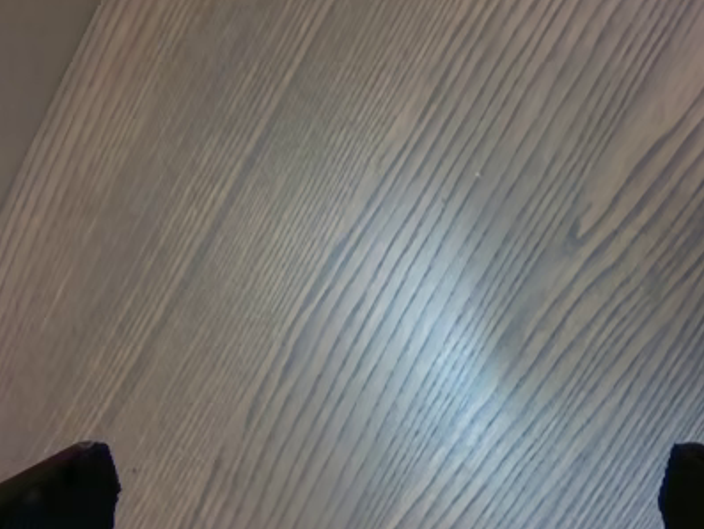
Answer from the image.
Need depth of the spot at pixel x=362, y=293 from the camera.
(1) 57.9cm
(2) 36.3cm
(2)
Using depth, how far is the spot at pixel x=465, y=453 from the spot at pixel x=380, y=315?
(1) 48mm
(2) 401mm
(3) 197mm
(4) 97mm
(4)
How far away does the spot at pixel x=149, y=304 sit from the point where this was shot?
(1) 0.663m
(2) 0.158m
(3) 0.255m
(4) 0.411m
(4)
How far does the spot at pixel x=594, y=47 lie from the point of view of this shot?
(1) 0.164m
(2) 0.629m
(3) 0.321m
(3)
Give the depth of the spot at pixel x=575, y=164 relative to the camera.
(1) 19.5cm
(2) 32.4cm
(2)
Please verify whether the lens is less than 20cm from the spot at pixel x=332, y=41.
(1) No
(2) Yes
(1)
